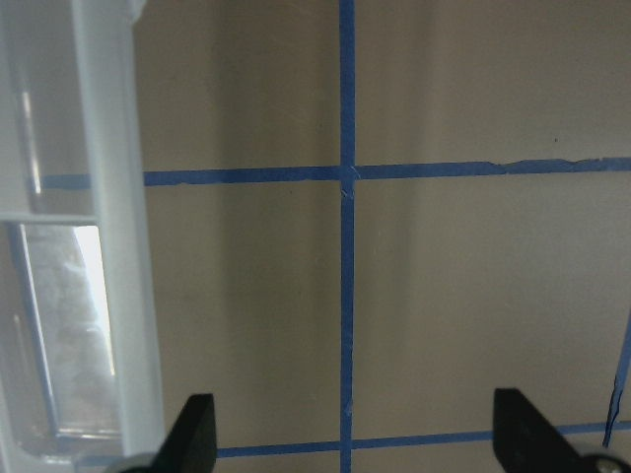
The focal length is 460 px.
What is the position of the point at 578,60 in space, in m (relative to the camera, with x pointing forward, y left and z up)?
(0.310, -0.177, 0.120)

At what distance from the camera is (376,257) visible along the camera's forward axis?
0.35 m

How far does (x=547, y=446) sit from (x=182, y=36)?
291 millimetres

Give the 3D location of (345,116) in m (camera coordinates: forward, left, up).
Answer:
(0.313, -0.019, 0.082)

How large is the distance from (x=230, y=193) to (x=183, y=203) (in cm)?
3.3

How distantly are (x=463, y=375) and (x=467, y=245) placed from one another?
116 millimetres

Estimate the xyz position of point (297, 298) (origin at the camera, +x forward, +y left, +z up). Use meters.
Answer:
(0.353, 0.016, -0.047)

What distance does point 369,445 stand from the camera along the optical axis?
0.40m

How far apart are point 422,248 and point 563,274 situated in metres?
0.12

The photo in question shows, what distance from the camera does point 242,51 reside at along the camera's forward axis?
11.67 inches

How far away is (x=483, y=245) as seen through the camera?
349mm

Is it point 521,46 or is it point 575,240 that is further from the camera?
point 575,240

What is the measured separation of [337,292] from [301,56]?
17.1cm

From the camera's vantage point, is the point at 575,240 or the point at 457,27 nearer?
the point at 457,27

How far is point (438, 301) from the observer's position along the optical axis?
1.185 feet

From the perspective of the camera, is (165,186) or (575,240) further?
(575,240)

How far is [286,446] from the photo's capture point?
39.7 centimetres

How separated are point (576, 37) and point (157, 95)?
28.2 centimetres

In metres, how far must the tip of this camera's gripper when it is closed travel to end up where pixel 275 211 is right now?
0.19

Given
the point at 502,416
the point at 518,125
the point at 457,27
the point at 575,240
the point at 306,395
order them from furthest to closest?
the point at 306,395 → the point at 575,240 → the point at 518,125 → the point at 457,27 → the point at 502,416

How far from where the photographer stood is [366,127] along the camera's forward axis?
1.037ft

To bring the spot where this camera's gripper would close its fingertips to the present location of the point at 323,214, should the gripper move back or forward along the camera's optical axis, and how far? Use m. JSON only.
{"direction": "forward", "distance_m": 0.173}

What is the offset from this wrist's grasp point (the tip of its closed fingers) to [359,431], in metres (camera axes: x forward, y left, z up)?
(0.236, -0.024, -0.111)

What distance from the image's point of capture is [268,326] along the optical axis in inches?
14.15

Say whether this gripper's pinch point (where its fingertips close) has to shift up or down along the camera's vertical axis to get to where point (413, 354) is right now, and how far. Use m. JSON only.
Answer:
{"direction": "down", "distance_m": 0.039}

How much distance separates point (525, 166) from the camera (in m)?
0.33

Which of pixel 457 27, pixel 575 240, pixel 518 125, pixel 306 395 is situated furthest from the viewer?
pixel 306 395
